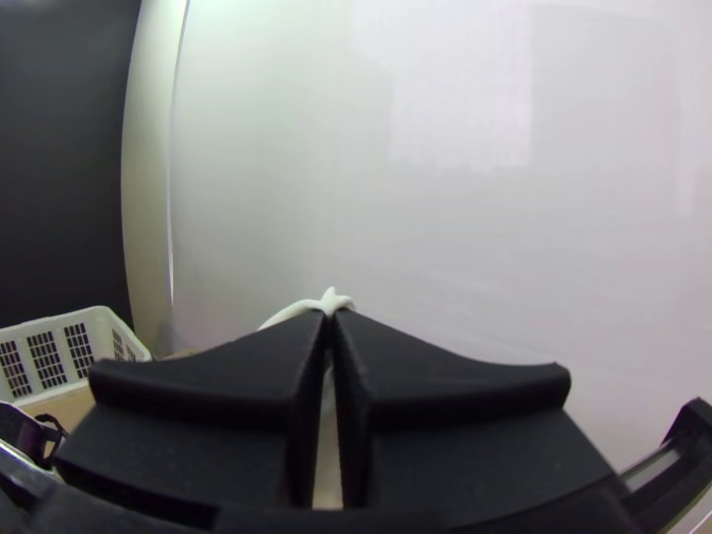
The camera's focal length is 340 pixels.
The range from the camera to the spot at pixel (92, 289) is 129.6 centimeters.
The range from the camera to the spot at pixel (266, 44) is 66.9 centimeters.
The range from the camera to the spot at pixel (334, 60) is 58.2 centimeters.
The range from the camera to the spot at pixel (411, 62) is 50.3 centimeters.
The range from the camera to the spot at pixel (549, 257) is 45.6 centimeters.
The range from the camera to the spot at pixel (284, 277) is 76.3 centimeters.
